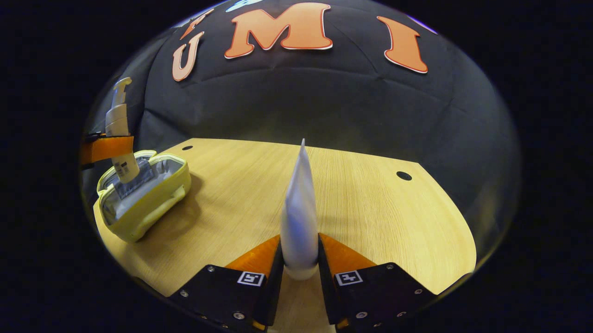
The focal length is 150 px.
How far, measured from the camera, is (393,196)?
11.71 inches

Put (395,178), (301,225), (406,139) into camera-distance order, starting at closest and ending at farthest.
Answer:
(301,225)
(395,178)
(406,139)

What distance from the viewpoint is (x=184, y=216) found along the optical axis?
0.221 metres

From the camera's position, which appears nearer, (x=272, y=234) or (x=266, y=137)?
(x=272, y=234)

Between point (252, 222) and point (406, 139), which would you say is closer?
point (252, 222)

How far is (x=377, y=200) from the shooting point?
287mm

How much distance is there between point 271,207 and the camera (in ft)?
0.898

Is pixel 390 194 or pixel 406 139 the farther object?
pixel 406 139

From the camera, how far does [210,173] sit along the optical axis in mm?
367

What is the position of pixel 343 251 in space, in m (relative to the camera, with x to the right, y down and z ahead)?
(0.037, 0.076, 0.102)

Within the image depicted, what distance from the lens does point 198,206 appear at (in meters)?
0.253

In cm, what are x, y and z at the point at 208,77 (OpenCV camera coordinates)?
(-34.7, -41.0, 38.5)

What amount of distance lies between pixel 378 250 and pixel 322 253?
14.8cm

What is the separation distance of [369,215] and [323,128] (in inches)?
13.58

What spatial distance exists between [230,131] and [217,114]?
107 millimetres

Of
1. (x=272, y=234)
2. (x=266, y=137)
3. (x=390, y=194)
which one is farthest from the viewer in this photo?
(x=266, y=137)

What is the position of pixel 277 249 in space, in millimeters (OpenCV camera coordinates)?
(-18, 78, 112)

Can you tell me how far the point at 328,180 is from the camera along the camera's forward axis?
0.357 metres

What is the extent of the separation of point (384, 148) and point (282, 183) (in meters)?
0.384

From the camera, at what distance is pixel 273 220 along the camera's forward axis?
244 mm

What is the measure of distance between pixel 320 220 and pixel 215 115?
0.587 m

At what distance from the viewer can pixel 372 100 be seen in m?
0.358

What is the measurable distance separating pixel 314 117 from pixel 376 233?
408mm
